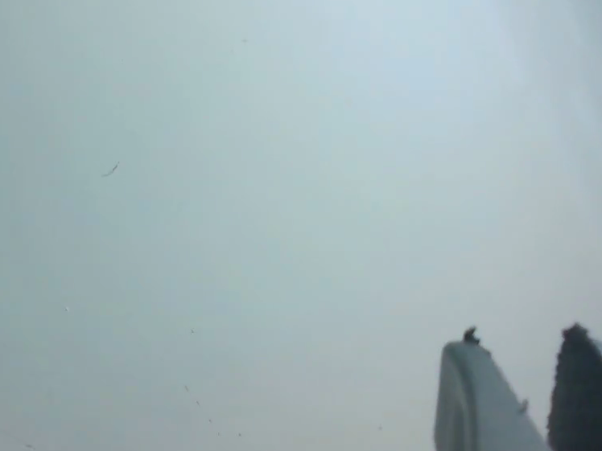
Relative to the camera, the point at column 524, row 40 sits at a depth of seven hundred forty millimetres.
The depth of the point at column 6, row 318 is seven hundred sixteen millimetres.
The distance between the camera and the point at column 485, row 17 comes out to seven hundred thirty-one millimetres.
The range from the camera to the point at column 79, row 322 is seven hundred twenty-nine millimetres.
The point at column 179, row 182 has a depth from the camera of seven hundred sixteen millimetres.
